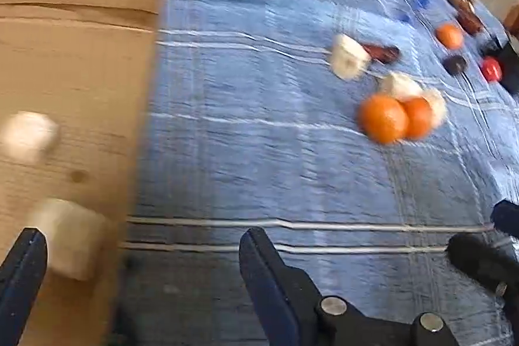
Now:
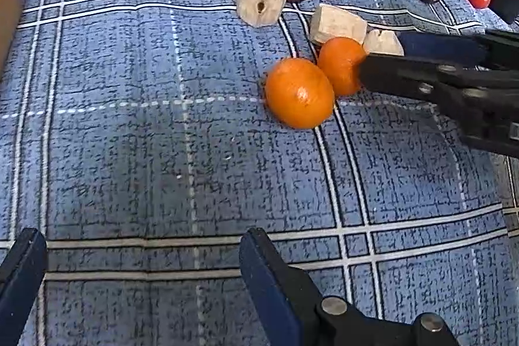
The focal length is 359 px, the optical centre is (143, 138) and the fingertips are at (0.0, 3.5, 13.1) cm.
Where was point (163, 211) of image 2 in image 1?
[296, 202]
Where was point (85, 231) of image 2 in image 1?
[241, 213]
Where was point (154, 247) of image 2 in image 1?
[292, 228]
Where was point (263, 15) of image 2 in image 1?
[349, 71]
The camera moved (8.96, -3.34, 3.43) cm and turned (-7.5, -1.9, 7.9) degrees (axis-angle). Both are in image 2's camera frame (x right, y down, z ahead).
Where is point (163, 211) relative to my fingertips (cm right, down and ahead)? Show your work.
In image 1: (296, 202)
Lens distortion: too large to triangulate
Depth by eye ≈ 15.8 cm
Right of the camera = (x − centre x) × depth ÷ focal length = (163 − 143) × 15.8 ÷ 359 = 0.9 cm
Down from the camera = (y − centre y) × depth ÷ focal length = (211 − 138) × 15.8 ÷ 359 = 3.2 cm
From the fingertips = (right, down, depth) − fingertips = (0.9, 3.2, 15.8) − (0.0, 3.5, 13.1) = (0.9, -0.3, 2.7) cm
If I closed now, would that point be between the fingertips? no
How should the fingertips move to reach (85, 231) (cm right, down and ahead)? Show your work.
In image 1: (241, 213)
Lens distortion: small
With the camera's turn undone = (241, 213) rotated by (7.5, 1.9, -7.9) degrees = (258, 151)
Shift in x = 258 − 85 = 173 px
Pixels from centre = 258 − 143 = 115 px
Depth = (focal length × move right − pixels from centre × move ahead) ÷ shift = (359 × 8.96 − 115 × 3.43) ÷ 173 = (3216.64 − 394.45) ÷ 173 = 2822.19 ÷ 173 = 16.3 cm
Right of the camera ≈ -2.8 cm
Down from the camera ≈ 4.4 cm
From the fingertips = (right, down, depth) − fingertips = (-2.8, 4.4, 16.3) − (0.0, 3.5, 13.1) = (-2.8, 0.9, 3.2) cm
If I closed now, would that point be between the fingertips? no
